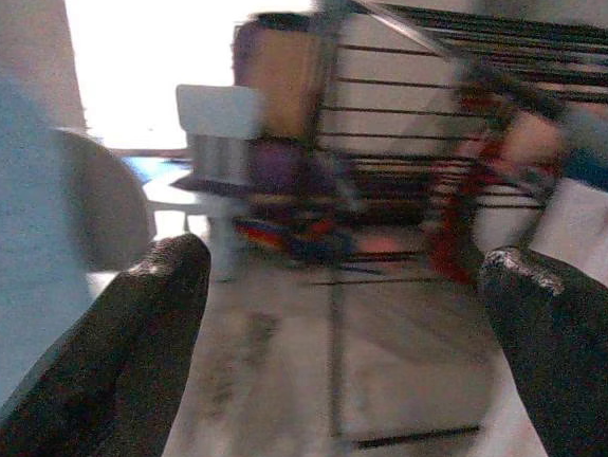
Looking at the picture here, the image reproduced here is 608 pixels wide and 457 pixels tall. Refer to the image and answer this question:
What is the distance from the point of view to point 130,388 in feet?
0.211

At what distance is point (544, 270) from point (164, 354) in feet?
0.234

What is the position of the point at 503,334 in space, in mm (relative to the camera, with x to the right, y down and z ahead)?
(42, 22, 89)

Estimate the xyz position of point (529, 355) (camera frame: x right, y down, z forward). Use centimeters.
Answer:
(4.2, 2.4, 7.9)

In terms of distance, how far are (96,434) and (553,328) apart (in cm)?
7.2

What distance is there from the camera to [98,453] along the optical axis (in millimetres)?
59

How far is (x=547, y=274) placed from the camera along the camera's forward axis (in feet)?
0.257

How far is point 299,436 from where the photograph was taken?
3.158ft

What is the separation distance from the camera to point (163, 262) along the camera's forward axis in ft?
0.269

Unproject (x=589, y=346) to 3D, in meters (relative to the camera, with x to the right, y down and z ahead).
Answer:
(0.043, 0.018, 0.063)

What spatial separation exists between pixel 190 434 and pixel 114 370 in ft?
3.331

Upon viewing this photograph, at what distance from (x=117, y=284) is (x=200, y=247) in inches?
0.90

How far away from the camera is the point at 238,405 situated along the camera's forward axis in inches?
40.41

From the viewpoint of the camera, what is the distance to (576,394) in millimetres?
66

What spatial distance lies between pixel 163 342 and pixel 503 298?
68 millimetres

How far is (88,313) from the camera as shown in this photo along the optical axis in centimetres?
7.1

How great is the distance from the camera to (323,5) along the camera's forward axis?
81.5cm
